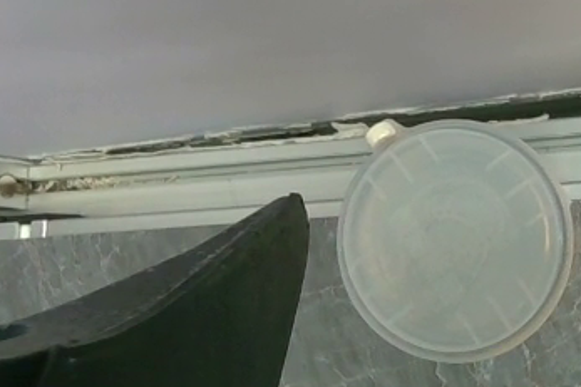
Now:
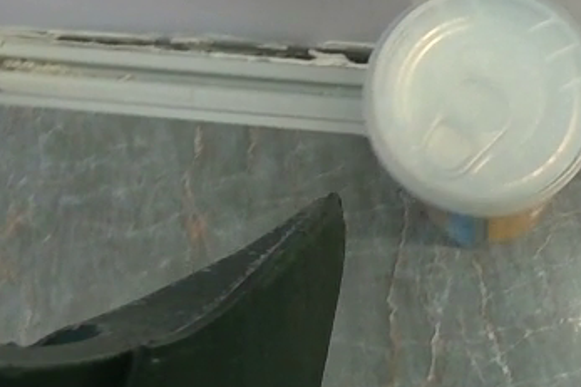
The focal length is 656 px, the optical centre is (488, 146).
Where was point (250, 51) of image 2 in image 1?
[277, 134]
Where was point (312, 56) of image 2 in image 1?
[334, 129]
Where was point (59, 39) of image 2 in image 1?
[108, 154]
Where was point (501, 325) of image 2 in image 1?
[549, 385]
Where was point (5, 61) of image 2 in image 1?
[67, 181]
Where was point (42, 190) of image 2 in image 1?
hidden
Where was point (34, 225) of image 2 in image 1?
hidden
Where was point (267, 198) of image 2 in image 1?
[309, 290]
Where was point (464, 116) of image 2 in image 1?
[434, 268]
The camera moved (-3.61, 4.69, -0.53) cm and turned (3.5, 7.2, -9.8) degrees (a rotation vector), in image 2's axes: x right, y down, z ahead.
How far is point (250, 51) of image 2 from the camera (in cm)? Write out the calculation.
In image 1: (277, 134)
Lens distortion: small
Without the rotation = (277, 134) rotated by (-3.5, -7.2, 9.8) degrees = (184, 130)
Parallax in y = 130 - 51 = 79 px
Pixels from centre = 130 - 146 = -16 px
Depth = (focal length * move down - pixels from centre * move ahead) / parallax = (656 * 4.69 - (-16) * (-0.53)) / 79 = (3076.64 - 8.48) / 79 = 3068.16 / 79 = 38.8 cm
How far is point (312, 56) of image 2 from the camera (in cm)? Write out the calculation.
In image 1: (334, 129)
Lens distortion: small
Without the rotation = (334, 129) rotated by (-3.5, -7.2, 9.8) degrees = (246, 135)
Parallax in y = 135 - 56 = 79 px
Pixels from centre = 135 - 146 = -11 px
Depth = (focal length * move down - pixels from centre * move ahead) / parallax = (656 * 4.69 - (-11) * (-0.53)) / 79 = (3076.64 - 5.83) / 79 = 3070.81 / 79 = 38.9 cm
